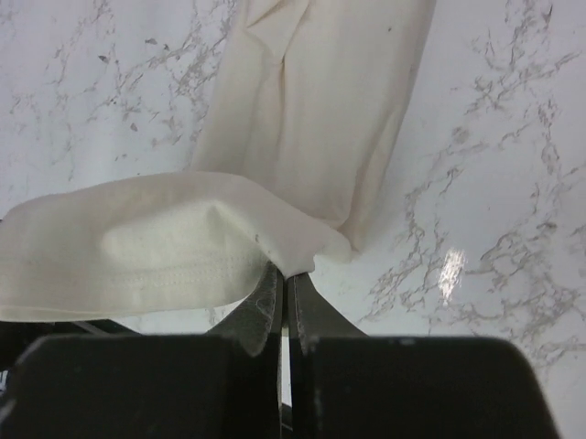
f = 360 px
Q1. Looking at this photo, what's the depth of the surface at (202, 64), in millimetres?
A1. About 358 mm

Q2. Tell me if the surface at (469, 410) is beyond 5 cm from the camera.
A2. Nope

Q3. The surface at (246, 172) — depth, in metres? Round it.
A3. About 0.34 m

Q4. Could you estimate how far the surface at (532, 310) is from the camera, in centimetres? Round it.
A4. About 28 cm

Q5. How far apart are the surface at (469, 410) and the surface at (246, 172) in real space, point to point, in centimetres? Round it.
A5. About 32 cm

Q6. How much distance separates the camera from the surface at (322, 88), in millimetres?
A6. About 321 mm

